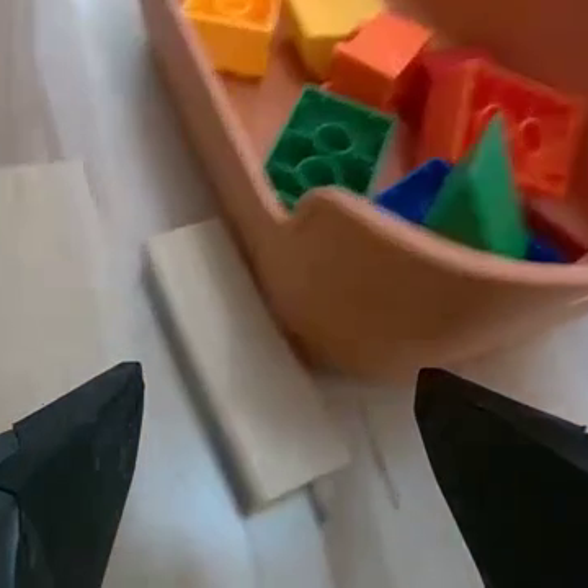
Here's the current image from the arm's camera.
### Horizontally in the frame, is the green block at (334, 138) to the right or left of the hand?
Right

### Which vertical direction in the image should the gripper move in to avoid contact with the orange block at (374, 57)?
Down

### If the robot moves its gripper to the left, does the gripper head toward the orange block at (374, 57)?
No

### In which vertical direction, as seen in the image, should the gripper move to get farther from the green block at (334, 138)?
Down

